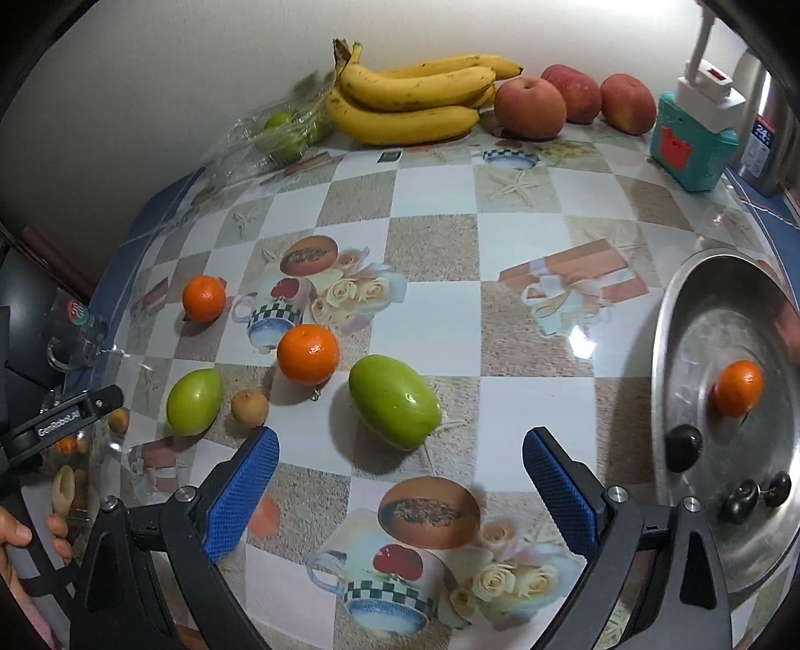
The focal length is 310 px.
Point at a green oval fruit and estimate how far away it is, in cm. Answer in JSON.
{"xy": [394, 402], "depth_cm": 13.5}
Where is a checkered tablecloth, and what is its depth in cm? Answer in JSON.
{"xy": [435, 245], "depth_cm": 20.2}
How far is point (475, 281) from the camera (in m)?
0.184
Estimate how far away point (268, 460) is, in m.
0.101
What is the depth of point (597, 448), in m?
0.129
